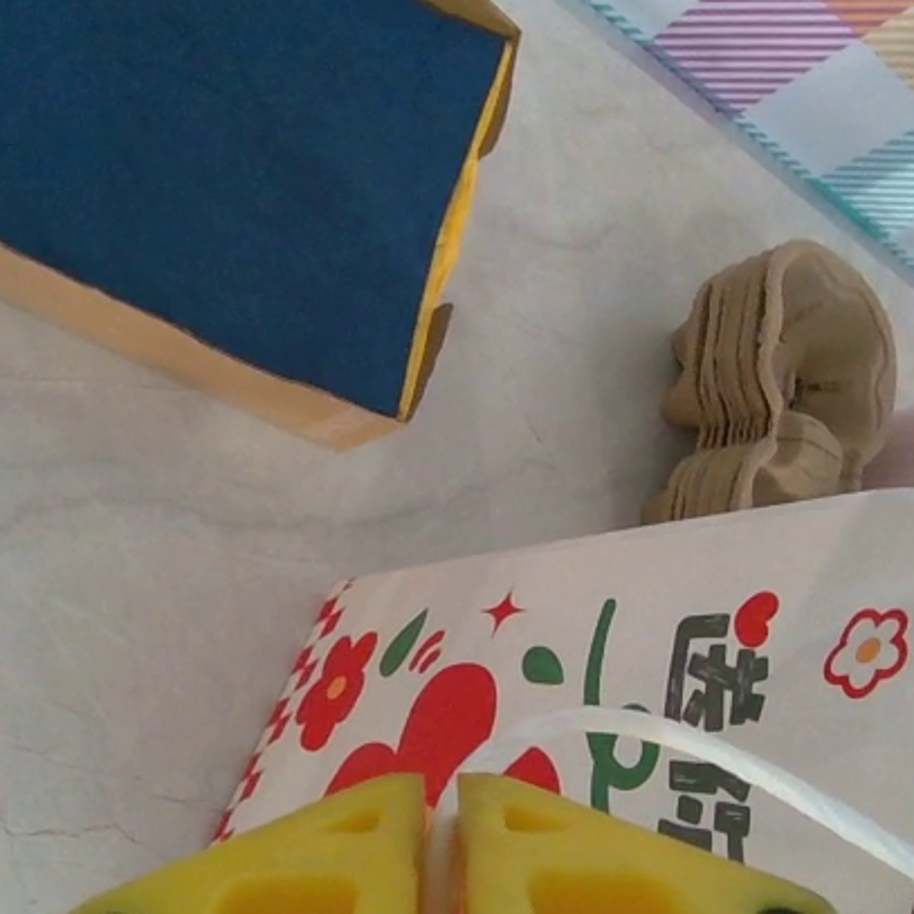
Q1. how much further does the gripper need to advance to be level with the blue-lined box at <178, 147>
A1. Something like 0.281 m.

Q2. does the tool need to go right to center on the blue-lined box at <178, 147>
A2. No

